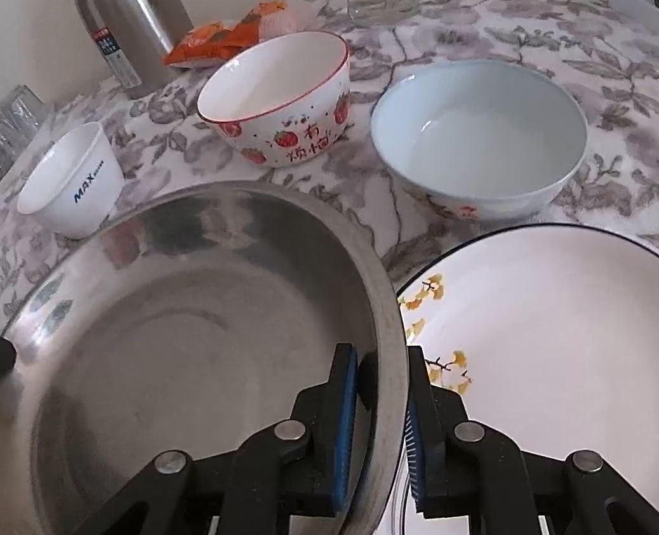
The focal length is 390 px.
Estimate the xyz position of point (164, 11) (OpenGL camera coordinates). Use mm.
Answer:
(-216, 312, -379)

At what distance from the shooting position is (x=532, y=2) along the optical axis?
0.324 meters

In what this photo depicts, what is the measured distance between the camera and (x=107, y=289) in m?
0.220

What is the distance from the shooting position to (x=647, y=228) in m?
0.170

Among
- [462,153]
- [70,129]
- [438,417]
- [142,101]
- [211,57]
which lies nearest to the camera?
[438,417]

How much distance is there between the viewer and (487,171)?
0.203 m

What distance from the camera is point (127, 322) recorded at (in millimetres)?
213

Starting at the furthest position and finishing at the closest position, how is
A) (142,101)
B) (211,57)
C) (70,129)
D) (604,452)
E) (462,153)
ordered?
1. (70,129)
2. (142,101)
3. (211,57)
4. (462,153)
5. (604,452)

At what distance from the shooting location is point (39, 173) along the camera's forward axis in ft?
1.049

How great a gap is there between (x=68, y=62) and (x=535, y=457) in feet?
2.744

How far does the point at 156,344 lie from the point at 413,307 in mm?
138

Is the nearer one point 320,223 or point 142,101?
point 320,223

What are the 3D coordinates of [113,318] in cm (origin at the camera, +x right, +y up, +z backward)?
(-13.5, -3.3, -21.6)

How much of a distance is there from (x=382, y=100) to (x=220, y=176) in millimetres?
149

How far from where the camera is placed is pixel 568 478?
0.059 meters

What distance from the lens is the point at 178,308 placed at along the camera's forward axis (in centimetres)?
20.5

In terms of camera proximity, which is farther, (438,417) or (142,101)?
(142,101)

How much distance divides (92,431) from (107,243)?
0.370ft

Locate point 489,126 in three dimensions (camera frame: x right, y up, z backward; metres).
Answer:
(0.095, 0.085, -0.210)

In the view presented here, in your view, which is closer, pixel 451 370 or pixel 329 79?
pixel 451 370

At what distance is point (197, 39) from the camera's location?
396mm

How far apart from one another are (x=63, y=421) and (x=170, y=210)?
146 mm

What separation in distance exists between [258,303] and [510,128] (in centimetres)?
17.3
